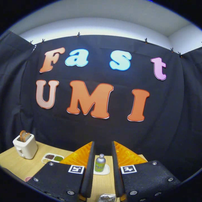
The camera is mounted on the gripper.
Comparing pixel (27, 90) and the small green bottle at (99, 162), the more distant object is pixel (27, 90).
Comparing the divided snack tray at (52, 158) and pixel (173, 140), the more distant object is pixel (173, 140).
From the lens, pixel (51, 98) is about 29.0 inches away.
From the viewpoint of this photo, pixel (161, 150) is 26.5 inches away.
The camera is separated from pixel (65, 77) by 28.5 inches.
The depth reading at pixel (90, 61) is 27.9 inches.
